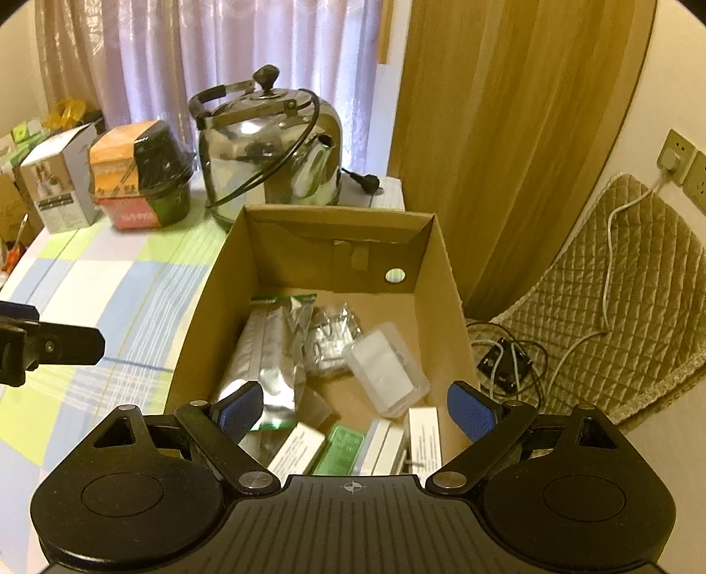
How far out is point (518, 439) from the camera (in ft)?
0.230

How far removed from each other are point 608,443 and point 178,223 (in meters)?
0.611

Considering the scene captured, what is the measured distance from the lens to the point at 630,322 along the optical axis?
0.432 m

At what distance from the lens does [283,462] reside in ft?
0.740

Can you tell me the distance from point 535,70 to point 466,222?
391 millimetres

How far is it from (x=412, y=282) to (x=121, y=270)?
0.452 m

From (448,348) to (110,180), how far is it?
53.6 cm

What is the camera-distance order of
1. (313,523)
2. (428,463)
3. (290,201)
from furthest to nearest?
(290,201) > (428,463) > (313,523)

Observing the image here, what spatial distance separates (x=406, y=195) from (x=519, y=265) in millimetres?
389

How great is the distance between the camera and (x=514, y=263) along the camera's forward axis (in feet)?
2.665

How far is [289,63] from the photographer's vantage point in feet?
3.573

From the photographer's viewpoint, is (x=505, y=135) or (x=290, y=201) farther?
(x=505, y=135)

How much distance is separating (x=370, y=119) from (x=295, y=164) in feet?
3.628

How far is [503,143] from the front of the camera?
0.557 m

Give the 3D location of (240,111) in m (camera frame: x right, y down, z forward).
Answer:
(-0.134, -0.233, 0.328)

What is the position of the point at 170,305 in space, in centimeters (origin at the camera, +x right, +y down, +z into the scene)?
(-24.7, -0.1, 40.0)

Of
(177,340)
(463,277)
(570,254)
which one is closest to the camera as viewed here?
(177,340)

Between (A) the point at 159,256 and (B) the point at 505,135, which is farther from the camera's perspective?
(B) the point at 505,135

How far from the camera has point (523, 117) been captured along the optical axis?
0.505 meters

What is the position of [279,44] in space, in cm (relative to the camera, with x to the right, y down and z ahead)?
(-30.4, -108.2, 102.1)

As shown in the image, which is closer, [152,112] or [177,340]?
[177,340]

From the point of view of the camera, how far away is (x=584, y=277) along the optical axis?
0.570 meters

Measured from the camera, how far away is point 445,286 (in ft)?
0.970
